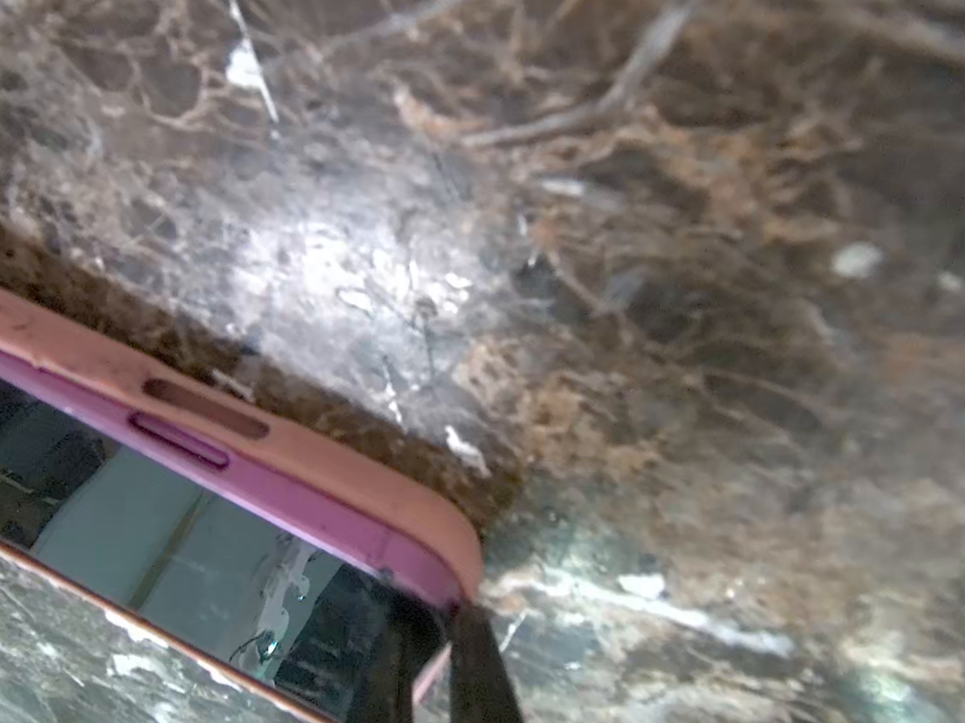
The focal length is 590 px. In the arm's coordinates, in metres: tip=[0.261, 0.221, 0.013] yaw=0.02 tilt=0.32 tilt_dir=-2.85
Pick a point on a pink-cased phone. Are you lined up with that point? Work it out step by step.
Pink-cased phone: pixel (330, 495)
Where the gripper would land: (450, 559)
Offset right in the picture ~ -0.018 m
Offset up in the picture ~ 0.021 m
Picture right, in the arm's axes = (cos(yaw), sin(yaw)) = (cos(0.02), sin(0.02)) = (1.000, 0.020)
Picture up, in the arm's axes = (-sin(yaw), cos(yaw)) = (-0.020, 1.000)
Move = offset right * picture right + offset up * picture up = -0.018 * (1.000, 0.020) + 0.021 * (-0.020, 1.000) = (-0.018, 0.021) m
New position = tip + move = (0.261, 0.221) + (-0.018, 0.021) = (0.243, 0.242) m
Length of the move = sqrt((-0.018)**2 + 0.021**2) = 0.028 m
Lined up (within 0.02 m)? 0.028 >= 0.02, so no
